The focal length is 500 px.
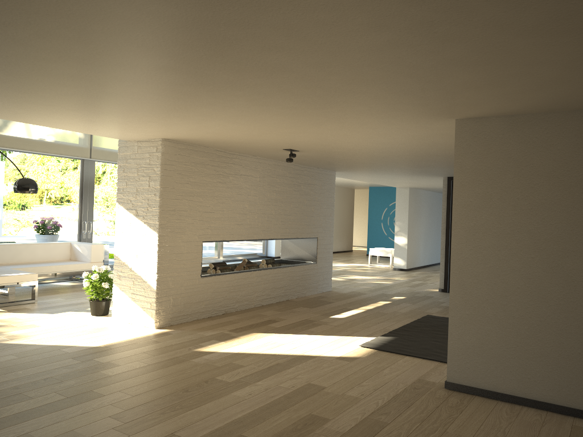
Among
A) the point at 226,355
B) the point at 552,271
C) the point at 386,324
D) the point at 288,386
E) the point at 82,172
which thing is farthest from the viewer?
the point at 82,172

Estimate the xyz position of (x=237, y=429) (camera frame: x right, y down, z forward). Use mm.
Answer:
(-302, 1222, 2831)

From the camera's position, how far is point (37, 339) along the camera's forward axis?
4.60 m

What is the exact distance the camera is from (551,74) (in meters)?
2.49

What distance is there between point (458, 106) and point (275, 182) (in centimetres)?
384

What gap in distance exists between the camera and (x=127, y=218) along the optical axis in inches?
214

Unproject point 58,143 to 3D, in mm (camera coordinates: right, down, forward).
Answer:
(-3922, -1153, 8514)

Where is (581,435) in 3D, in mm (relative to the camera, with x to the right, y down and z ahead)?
(1674, 1293, 2919)

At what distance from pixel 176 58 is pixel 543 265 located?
8.58 ft

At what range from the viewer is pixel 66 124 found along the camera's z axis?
4.50 meters

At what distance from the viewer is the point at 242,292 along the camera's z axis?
20.8ft

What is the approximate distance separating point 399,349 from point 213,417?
2195 millimetres

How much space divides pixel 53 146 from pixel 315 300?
5.07 m

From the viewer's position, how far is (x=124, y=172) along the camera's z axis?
546 cm

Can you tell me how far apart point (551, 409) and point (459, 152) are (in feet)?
5.93

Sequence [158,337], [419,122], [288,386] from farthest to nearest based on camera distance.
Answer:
[158,337] → [419,122] → [288,386]

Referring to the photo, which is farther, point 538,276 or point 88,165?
point 88,165

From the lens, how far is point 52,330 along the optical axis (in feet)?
16.3

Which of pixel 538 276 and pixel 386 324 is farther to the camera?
pixel 386 324

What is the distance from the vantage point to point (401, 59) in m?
2.33

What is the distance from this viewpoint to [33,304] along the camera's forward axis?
624 cm

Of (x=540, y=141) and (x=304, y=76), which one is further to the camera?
(x=540, y=141)

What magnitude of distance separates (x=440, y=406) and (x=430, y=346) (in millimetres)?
1528
